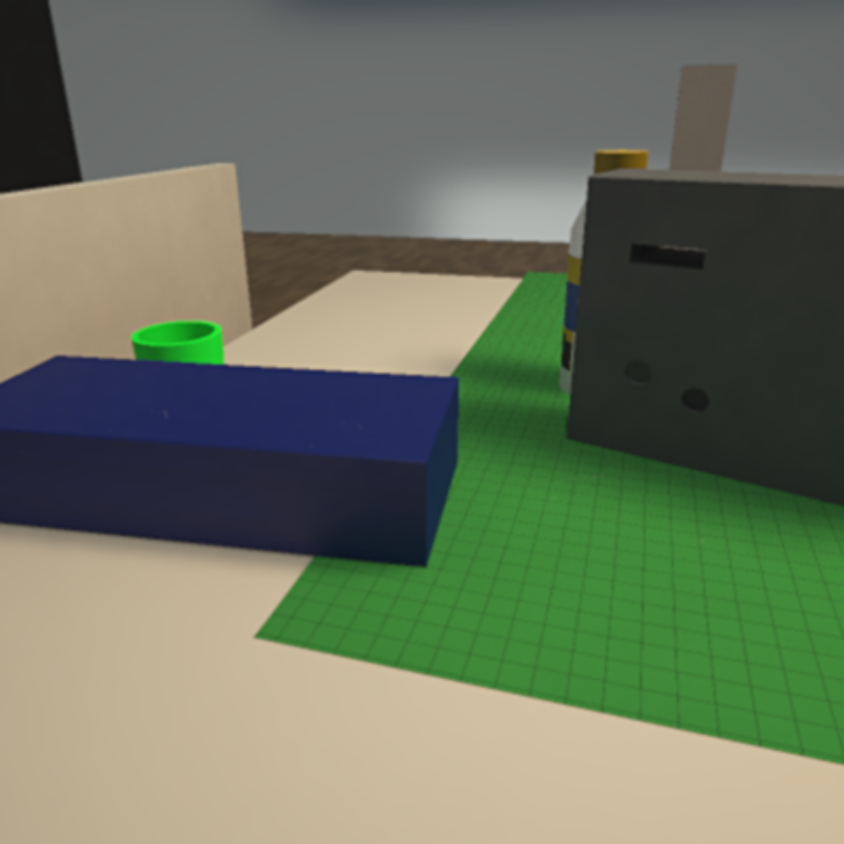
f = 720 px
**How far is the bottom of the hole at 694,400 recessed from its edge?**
0.3 inches.

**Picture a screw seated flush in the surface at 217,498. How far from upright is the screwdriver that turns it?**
90°.

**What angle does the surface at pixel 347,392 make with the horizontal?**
0°.

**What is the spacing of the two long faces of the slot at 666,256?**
0.4 inches.

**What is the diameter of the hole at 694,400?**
0.5 inches.

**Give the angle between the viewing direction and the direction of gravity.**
66°.

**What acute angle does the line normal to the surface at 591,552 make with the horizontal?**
90°.

